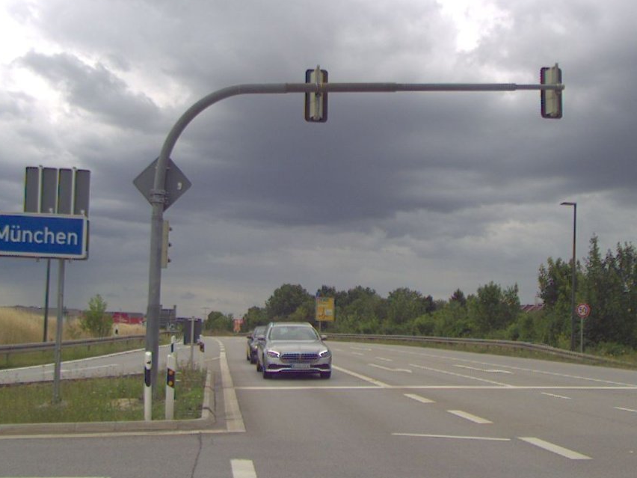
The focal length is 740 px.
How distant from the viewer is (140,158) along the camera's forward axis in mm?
14054

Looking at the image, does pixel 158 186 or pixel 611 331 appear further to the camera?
pixel 611 331

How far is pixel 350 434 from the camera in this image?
9.22 meters

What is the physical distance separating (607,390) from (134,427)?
10260mm

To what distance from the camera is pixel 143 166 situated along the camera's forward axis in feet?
46.0

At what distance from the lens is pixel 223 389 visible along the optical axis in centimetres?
1464

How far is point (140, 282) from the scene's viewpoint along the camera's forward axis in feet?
44.5

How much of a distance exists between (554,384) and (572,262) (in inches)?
1066

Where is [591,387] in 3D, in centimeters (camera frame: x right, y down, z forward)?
(598, 314, 1616)

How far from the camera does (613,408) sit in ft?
39.9

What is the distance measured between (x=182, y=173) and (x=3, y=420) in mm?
5907

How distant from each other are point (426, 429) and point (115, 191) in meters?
7.36

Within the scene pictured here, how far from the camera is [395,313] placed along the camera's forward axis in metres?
74.7

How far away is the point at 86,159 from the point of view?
1339 cm

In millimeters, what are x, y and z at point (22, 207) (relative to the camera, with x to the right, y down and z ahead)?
(-5382, -547, 13304)

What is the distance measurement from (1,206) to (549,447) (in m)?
10.1

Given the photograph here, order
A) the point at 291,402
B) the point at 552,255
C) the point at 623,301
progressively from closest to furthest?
1. the point at 291,402
2. the point at 623,301
3. the point at 552,255

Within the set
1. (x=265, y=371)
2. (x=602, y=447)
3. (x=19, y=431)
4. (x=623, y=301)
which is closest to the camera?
(x=602, y=447)

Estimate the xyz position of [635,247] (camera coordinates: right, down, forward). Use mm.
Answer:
(16685, 483, 39433)

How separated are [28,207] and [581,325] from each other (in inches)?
1352

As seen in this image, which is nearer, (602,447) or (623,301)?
(602,447)

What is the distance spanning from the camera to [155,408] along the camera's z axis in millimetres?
11375

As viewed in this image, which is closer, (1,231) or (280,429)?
(280,429)
